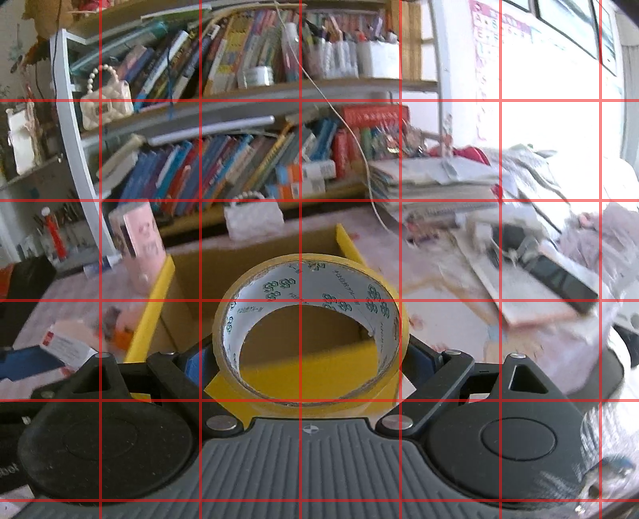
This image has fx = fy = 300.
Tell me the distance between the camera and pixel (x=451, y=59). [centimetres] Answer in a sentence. I'd say 86.8 centimeters.
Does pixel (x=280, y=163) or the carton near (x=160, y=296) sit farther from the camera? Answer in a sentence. It would be pixel (x=280, y=163).
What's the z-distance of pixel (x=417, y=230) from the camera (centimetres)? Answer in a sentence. Its depth is about 58.6 centimeters.
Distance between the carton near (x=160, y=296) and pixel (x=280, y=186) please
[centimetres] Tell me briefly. Best guess: 47.0 centimeters.
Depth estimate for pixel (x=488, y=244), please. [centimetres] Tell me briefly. 48.0 centimeters or so.
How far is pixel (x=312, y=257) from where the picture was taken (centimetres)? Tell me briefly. Close to 14.0 centimeters.
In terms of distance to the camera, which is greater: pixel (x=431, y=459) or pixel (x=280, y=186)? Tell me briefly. Pixel (x=280, y=186), I'd say.
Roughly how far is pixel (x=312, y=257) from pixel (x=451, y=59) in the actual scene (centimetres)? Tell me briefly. Close to 122.5 centimeters.
